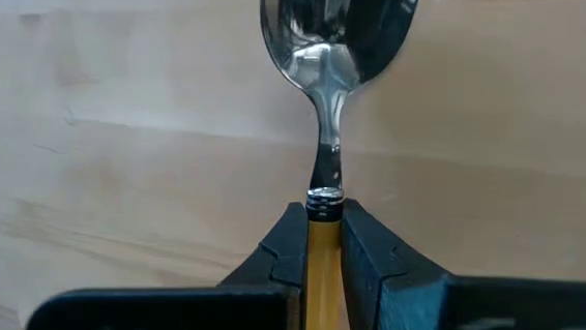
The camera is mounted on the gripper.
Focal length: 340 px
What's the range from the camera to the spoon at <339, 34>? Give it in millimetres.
96 millimeters.
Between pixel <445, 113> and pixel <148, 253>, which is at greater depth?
Pixel <148, 253>.
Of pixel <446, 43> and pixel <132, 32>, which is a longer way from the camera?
Pixel <132, 32>.
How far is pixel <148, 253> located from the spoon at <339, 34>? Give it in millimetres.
126 millimeters.
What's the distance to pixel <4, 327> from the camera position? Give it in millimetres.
217 millimeters.
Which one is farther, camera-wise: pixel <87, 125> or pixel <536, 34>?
Pixel <87, 125>.
